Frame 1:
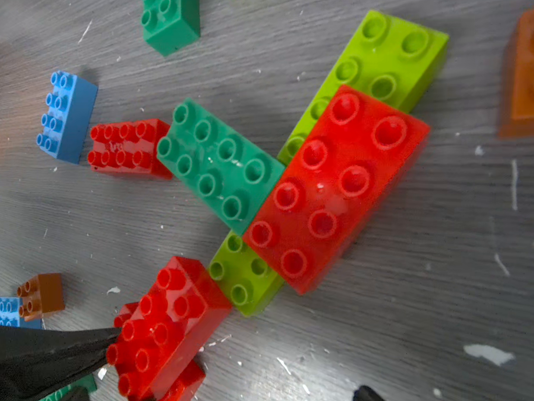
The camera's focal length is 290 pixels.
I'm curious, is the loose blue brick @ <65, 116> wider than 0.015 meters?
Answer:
yes
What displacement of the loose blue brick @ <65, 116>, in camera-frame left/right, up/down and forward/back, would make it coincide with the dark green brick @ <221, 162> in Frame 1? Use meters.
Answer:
right 0.127 meters, then down 0.059 meters, then back 0.106 meters
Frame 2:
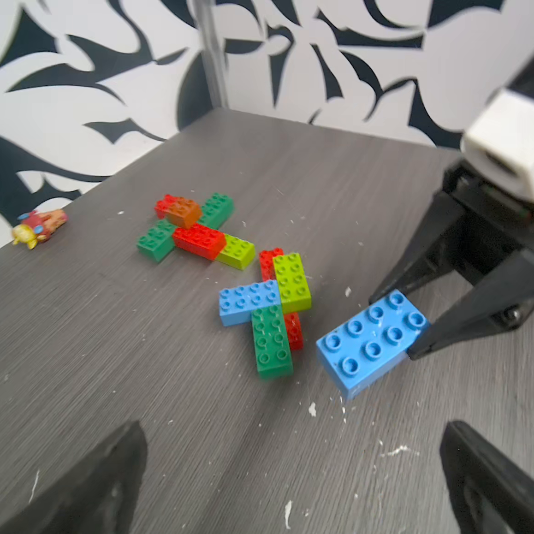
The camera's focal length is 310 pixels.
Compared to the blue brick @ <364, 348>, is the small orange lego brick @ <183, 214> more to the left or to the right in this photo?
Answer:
left
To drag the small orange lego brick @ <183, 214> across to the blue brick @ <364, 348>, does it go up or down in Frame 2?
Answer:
down
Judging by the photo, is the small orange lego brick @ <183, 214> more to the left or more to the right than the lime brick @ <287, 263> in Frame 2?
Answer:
left
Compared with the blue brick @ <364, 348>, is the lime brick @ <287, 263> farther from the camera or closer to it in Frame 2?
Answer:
farther
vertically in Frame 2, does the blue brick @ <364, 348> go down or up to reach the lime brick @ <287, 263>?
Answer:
up
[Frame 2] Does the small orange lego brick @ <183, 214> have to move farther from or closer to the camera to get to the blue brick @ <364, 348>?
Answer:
closer
